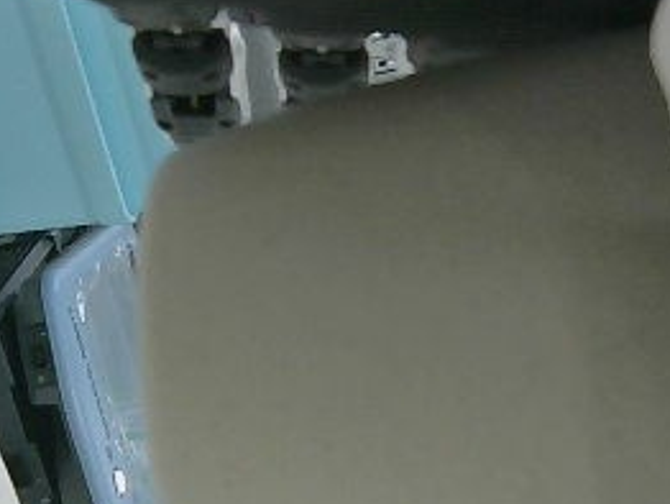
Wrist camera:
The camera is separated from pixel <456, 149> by 108 mm.
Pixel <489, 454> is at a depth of 101 mm.
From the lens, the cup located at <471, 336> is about 102 mm away.
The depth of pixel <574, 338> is 99 mm.
